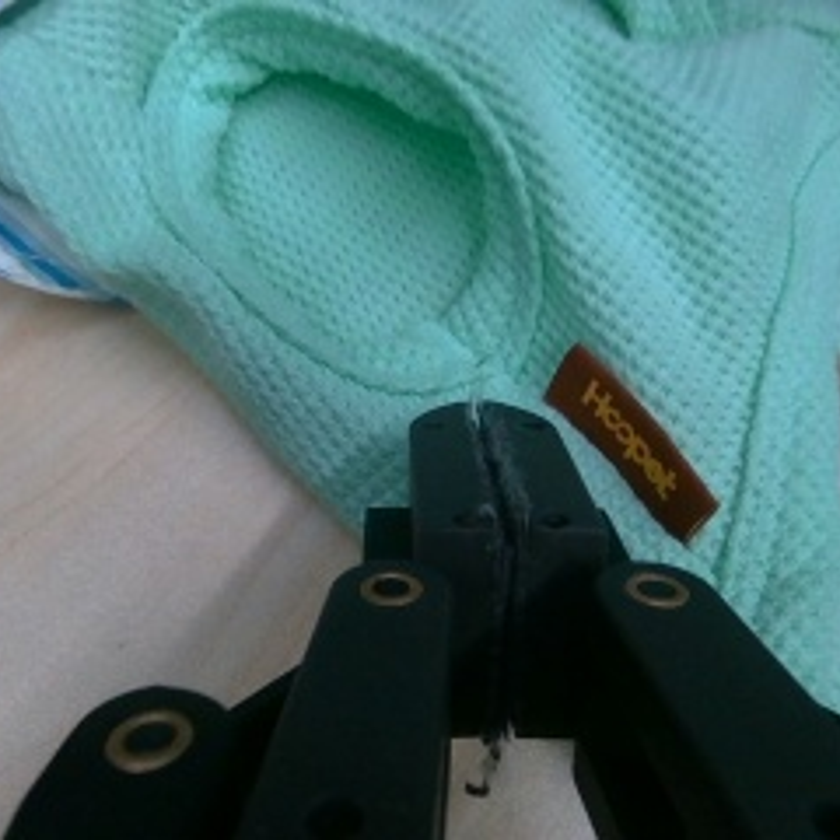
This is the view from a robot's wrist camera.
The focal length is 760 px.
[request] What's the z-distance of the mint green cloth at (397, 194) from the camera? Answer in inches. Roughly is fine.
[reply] ~5 in.
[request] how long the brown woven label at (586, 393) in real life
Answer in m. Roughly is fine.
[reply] ~0.03 m.
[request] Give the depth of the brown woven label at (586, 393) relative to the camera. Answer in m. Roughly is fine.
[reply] ~0.10 m.
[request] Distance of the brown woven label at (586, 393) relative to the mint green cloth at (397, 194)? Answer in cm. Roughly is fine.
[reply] ~5 cm.
